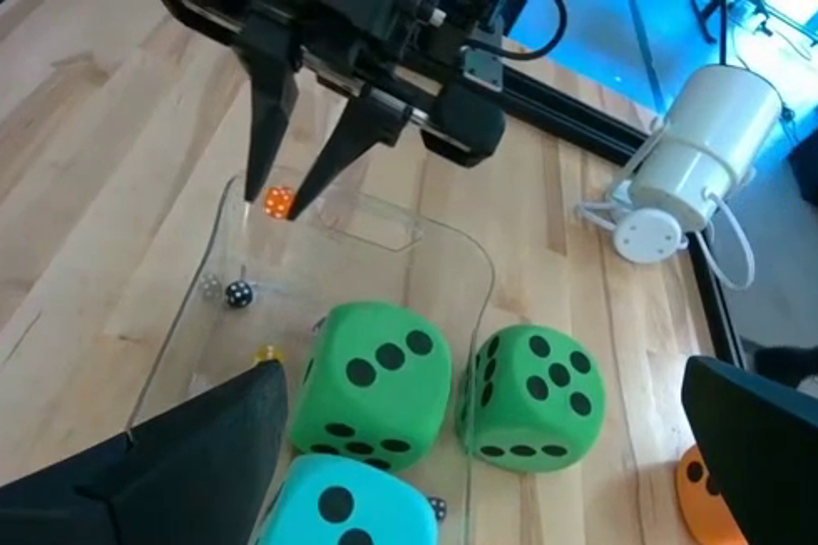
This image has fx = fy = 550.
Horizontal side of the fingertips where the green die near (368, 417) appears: left
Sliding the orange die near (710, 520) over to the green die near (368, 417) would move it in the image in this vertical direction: up.
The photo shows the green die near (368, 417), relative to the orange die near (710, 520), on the left.
